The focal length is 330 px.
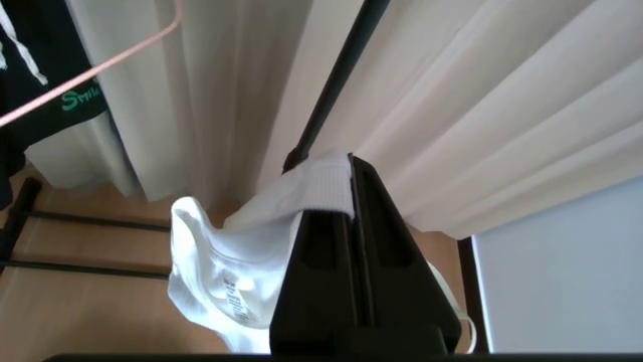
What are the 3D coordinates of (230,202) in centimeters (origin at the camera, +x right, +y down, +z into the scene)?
(-36.7, 8.2, 131.0)

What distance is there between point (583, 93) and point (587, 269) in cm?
64.4

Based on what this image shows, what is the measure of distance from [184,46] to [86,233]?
896mm

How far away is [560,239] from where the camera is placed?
110.2 centimetres

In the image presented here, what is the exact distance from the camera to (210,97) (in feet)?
2.347

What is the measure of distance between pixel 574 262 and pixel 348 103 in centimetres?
91.3

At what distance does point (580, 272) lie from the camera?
1026 mm

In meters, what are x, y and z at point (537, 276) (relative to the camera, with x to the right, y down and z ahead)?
(0.759, 0.333, 1.161)

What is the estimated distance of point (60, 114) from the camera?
61.1cm

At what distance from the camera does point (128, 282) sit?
1092 millimetres

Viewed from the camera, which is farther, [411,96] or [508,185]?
[508,185]

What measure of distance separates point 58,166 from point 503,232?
1.617m

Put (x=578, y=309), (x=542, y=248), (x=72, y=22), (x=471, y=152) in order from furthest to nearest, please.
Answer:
(x=542, y=248), (x=578, y=309), (x=471, y=152), (x=72, y=22)

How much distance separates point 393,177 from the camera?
0.984 m

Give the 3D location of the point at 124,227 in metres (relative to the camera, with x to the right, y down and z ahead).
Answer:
(-0.705, 0.162, 1.155)

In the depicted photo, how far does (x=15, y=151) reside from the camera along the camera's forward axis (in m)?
0.543

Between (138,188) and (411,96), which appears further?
(138,188)

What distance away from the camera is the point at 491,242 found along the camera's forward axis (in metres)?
1.375

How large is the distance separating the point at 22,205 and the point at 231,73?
0.919 meters

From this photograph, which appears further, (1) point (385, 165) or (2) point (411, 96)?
(1) point (385, 165)

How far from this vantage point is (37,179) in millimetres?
1124

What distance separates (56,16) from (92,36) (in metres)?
0.054

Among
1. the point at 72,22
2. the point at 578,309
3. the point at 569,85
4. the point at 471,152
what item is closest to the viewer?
the point at 72,22
